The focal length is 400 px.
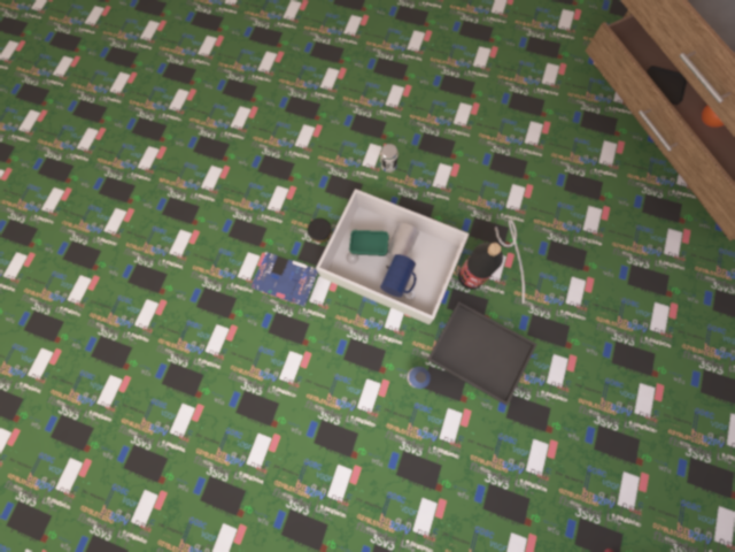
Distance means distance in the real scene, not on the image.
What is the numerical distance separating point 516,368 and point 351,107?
112.4 cm

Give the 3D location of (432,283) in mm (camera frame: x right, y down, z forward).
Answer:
(221, 25, 1373)

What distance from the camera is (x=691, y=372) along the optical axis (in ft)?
4.162

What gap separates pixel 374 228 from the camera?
1.432 m

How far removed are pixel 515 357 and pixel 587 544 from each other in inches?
21.86

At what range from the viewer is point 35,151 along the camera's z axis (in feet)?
5.175

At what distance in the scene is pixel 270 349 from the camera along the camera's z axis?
1345mm

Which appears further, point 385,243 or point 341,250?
point 341,250

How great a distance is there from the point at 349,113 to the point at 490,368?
1069mm

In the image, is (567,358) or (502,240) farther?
(502,240)

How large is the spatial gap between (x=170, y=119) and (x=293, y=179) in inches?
22.51

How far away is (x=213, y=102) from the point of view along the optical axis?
159.6 cm

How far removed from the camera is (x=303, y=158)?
59.74 inches

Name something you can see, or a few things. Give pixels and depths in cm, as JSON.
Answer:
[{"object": "bottle", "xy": [480, 266], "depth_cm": 113.4}, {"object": "jar", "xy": [389, 158], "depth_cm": 139.1}, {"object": "tray", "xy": [482, 353], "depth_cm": 130.8}, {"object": "mug", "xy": [402, 240], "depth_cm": 130.6}]

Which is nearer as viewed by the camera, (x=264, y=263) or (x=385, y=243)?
(x=385, y=243)

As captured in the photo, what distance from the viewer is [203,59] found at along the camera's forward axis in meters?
1.651

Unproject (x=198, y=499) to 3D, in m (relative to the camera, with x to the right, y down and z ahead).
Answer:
(-0.522, 0.688, 1.240)

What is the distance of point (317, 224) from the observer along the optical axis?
1410 millimetres
